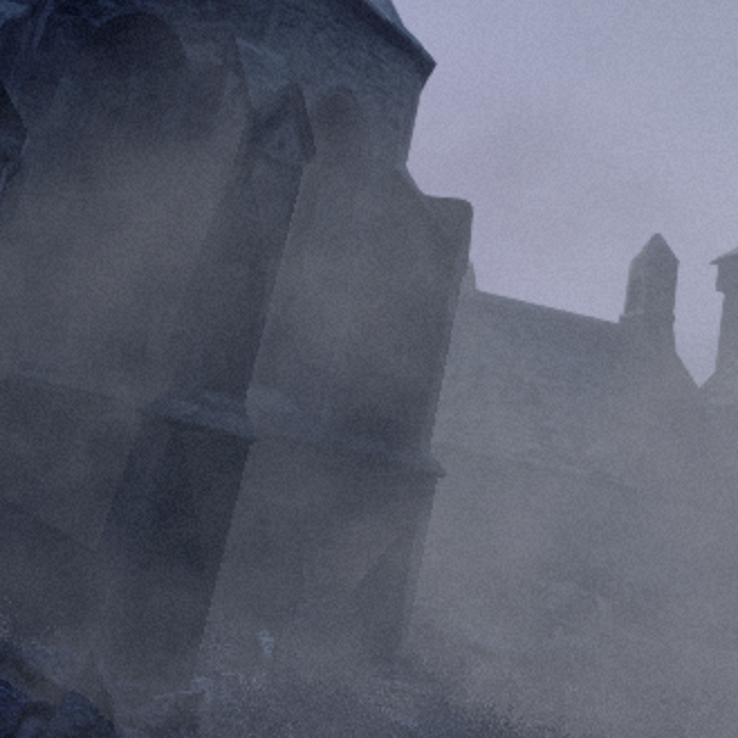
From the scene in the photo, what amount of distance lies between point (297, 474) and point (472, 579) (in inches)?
316

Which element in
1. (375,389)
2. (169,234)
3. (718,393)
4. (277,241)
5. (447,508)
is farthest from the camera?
(718,393)

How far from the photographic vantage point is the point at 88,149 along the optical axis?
23.6 feet

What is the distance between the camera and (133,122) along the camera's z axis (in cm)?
730

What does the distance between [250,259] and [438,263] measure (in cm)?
330

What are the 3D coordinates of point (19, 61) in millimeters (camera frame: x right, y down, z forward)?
(-3546, -3101, 6553)

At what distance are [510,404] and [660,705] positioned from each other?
15.4m

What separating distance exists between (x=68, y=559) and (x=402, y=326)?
4.38 m

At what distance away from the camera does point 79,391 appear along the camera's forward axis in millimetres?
6422

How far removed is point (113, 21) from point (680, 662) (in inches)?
449

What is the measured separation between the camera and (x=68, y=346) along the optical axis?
707cm

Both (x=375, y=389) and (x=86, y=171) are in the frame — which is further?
(x=375, y=389)

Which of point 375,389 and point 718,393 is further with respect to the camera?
point 718,393

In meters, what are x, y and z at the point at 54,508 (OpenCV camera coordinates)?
(-2.74, 1.16, 6.26)

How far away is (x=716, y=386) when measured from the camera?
3484 cm

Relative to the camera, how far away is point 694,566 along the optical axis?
2312 cm

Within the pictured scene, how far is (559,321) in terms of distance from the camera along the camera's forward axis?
29.1 metres

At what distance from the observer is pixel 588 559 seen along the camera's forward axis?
22.6 meters

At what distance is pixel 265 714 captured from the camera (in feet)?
18.7

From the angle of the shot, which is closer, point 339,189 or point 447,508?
point 339,189

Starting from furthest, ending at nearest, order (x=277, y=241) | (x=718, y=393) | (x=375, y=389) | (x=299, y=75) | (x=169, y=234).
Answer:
(x=718, y=393) > (x=375, y=389) > (x=299, y=75) > (x=169, y=234) > (x=277, y=241)

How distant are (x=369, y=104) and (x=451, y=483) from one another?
594 inches

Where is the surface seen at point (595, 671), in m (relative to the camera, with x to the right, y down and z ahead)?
(2.75, 3.65, 10.05)
